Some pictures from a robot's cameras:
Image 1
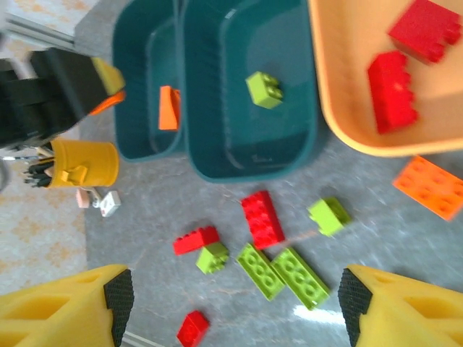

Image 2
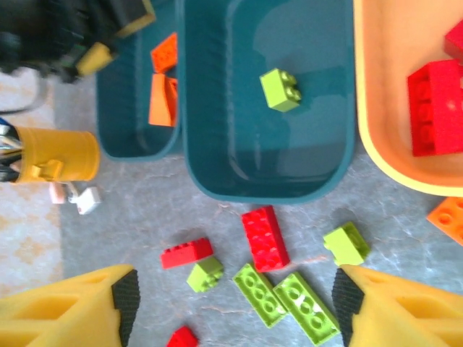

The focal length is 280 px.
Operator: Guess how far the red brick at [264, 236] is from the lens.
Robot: Roughly 291 millimetres.
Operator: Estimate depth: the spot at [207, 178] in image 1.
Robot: The spot at [207, 178] in image 1 sits about 320 millimetres away.
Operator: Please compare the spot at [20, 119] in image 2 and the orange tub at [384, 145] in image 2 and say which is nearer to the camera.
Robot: I'd say the orange tub at [384, 145] in image 2.
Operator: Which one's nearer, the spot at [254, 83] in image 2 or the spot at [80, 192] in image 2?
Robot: The spot at [254, 83] in image 2 is closer to the camera.
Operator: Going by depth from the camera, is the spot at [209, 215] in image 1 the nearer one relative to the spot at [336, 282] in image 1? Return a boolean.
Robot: false
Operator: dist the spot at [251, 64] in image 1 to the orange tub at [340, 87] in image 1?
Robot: Roughly 144 millimetres.
